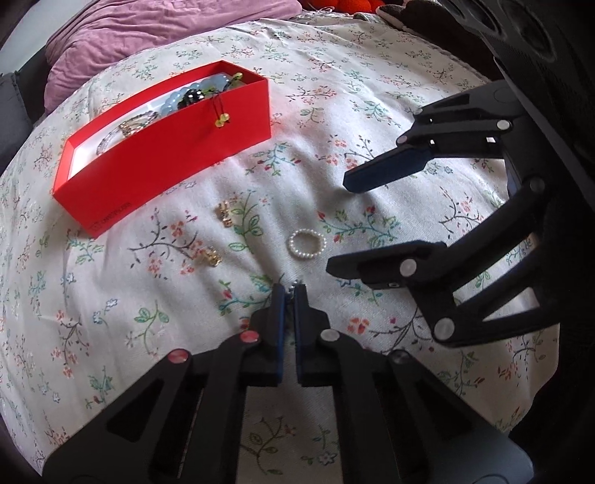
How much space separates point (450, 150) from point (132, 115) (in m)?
0.249

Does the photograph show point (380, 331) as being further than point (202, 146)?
No

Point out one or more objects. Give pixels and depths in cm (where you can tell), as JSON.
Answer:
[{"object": "red box", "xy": [167, 168], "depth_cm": 14.6}, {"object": "white pearl ring", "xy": [307, 243]}]

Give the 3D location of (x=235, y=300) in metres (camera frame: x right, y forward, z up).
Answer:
(-0.028, 0.118, -0.035)

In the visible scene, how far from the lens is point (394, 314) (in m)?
0.110

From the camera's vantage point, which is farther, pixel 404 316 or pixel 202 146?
pixel 202 146

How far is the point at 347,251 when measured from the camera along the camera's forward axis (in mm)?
132

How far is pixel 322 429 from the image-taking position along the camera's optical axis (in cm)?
7.8

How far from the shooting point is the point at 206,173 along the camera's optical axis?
164 millimetres

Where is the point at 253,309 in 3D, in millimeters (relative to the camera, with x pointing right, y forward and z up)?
(-18, 114, -39)

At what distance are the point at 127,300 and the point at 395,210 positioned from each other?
0.183m

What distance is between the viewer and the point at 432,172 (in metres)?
0.159

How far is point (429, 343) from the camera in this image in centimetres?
9.7

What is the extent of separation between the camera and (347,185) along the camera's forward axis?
0.142 m

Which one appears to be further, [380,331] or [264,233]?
[264,233]

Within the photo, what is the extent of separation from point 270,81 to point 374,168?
206mm

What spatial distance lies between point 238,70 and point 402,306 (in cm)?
22.2

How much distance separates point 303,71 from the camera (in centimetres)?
25.7
